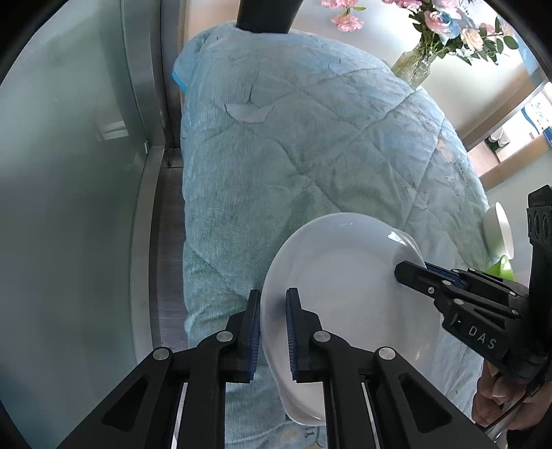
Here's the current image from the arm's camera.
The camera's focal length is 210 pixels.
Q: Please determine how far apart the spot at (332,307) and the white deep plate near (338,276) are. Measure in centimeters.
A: 2.2 centimetres
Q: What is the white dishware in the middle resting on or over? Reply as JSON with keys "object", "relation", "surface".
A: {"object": "white dishware", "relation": "on", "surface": "pale blue quilted cover"}
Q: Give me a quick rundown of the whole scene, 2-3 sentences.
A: A table with a pale blue quilted cover has white dishware in the middle, close to the black gripper jaws. A hand and a second black device with a camera come in from the right, and flowers in a glass vase stand at the far end. A frosted panel with a metal frame is on the left.
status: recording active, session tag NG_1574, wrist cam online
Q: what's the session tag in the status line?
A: NG_1574
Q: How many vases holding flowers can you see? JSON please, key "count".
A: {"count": 1}
